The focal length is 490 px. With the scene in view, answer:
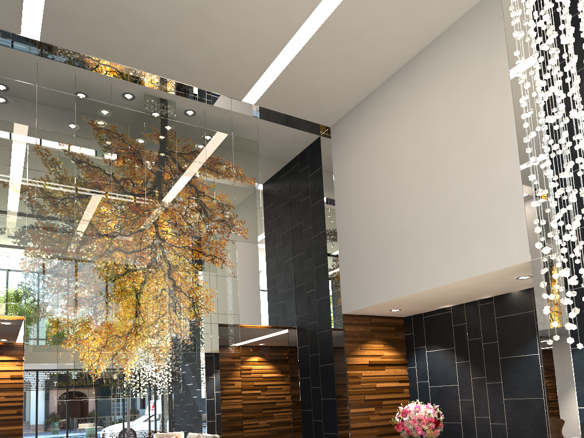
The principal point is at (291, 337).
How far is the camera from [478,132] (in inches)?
222

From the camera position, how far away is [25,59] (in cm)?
622

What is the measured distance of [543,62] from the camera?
4972 mm

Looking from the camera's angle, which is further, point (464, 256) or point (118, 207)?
point (118, 207)

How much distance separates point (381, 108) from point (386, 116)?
0.20 m

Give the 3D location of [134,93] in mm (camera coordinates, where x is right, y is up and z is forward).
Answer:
(-2246, 3473, 7003)

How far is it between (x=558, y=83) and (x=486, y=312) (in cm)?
414

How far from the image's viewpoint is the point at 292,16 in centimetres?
574

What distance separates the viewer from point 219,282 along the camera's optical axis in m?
7.22

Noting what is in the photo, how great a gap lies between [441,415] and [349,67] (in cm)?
522

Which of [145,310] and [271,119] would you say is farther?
[271,119]

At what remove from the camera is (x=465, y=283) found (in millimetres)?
5954

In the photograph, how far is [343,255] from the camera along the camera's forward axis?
776 centimetres

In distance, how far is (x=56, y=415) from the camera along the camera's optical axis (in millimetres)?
6701

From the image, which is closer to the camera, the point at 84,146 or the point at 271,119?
the point at 84,146

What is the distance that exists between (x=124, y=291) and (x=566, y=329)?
518 centimetres

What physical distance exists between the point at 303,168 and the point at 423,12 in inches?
135

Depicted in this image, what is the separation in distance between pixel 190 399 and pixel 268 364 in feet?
14.0

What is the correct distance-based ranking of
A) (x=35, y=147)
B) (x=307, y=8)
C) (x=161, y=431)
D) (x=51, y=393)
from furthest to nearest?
(x=161, y=431)
(x=51, y=393)
(x=35, y=147)
(x=307, y=8)

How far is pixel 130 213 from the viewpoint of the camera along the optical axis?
21.9ft

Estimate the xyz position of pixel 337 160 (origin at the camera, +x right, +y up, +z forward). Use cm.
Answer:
(73, 286, 796)

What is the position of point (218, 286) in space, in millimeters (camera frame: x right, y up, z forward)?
(-1073, 748, 7198)

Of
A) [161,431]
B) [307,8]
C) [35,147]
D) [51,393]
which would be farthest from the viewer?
[161,431]
